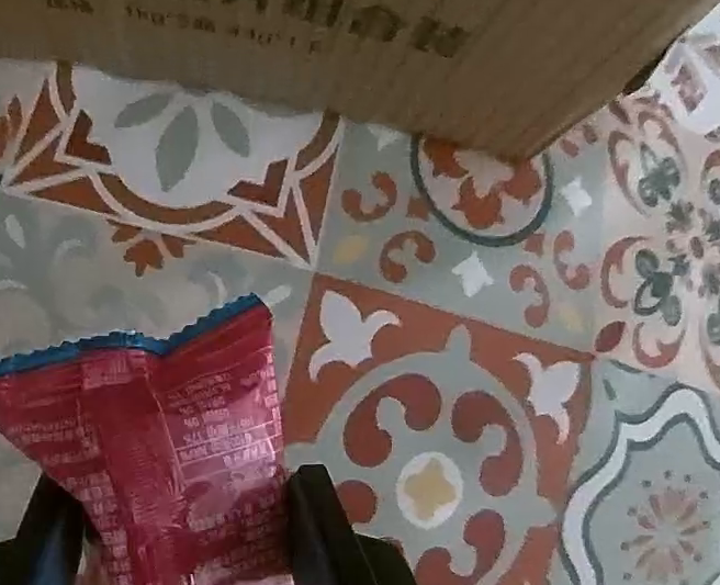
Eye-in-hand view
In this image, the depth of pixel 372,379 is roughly 0.19 m.
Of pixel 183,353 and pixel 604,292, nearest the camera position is pixel 183,353.
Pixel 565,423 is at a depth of 0.20 m.
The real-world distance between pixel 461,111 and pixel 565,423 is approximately 0.10 m.
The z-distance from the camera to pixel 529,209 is 0.21 m.
